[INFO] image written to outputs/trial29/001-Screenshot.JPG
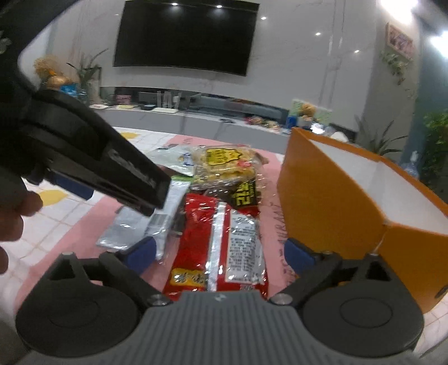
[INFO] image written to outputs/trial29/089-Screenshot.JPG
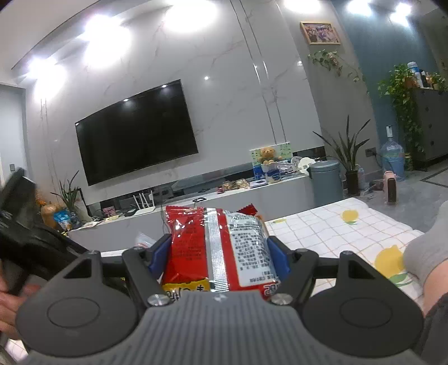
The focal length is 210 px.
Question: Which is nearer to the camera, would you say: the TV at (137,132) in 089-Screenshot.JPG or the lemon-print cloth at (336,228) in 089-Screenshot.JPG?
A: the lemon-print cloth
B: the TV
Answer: A

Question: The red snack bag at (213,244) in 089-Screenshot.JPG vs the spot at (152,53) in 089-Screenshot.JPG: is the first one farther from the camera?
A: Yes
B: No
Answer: B

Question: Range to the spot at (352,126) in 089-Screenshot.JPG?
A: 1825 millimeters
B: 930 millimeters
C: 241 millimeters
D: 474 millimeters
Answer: A

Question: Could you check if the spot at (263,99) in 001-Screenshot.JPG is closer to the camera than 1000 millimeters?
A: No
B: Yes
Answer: A

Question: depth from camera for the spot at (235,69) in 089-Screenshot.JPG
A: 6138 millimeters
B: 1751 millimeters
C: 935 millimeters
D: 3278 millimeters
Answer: B

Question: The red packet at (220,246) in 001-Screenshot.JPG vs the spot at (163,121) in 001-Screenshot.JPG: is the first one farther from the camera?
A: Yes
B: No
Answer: B

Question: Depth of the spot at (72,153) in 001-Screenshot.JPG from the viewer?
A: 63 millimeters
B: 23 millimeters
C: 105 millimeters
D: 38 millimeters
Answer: A

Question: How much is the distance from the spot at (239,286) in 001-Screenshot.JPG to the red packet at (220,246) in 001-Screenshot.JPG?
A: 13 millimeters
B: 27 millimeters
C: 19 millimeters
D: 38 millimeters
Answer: D

